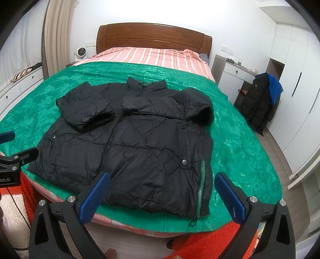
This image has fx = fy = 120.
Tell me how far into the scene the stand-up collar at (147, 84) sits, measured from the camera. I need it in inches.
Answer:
~23.3 inches
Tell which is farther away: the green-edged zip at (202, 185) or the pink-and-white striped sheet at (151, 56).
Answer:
the pink-and-white striped sheet
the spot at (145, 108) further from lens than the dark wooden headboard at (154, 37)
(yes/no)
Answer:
no
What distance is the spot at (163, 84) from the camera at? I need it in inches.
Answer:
~22.4 inches
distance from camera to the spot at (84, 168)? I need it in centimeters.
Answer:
~20.5 centimeters
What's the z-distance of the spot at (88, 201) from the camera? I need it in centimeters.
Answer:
~6.3 centimeters
